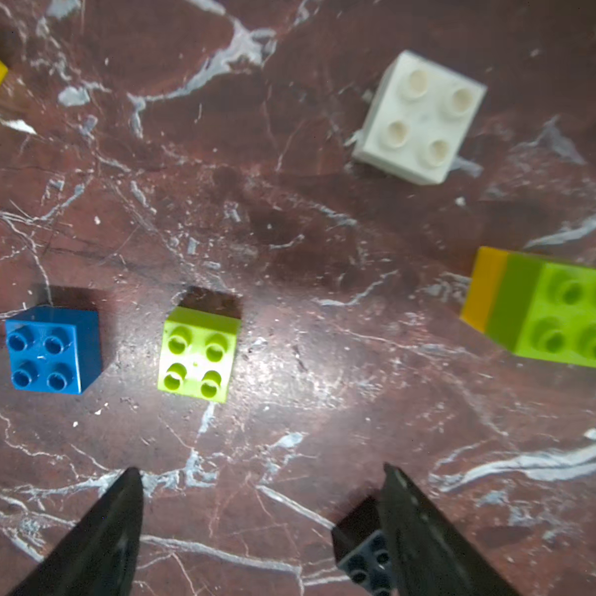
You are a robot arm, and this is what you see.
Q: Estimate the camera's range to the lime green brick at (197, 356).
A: 0.15 metres
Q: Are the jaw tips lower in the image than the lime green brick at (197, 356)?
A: yes
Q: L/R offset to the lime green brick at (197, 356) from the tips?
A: left: 0.03 metres
